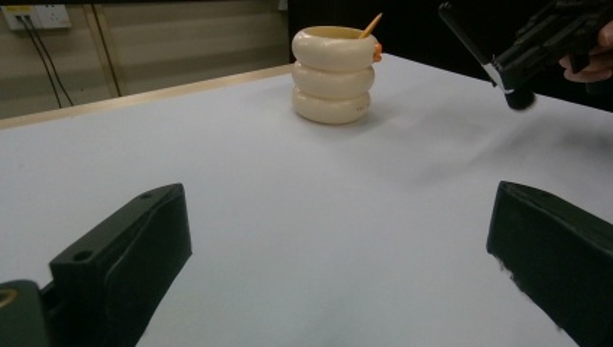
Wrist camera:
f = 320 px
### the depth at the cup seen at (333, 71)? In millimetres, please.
348 mm from the camera.

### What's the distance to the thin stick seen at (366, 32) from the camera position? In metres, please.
Somewhere near 0.368 m.

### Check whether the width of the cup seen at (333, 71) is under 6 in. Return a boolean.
true

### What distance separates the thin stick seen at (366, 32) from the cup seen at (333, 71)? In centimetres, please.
My estimate is 7.0 cm.

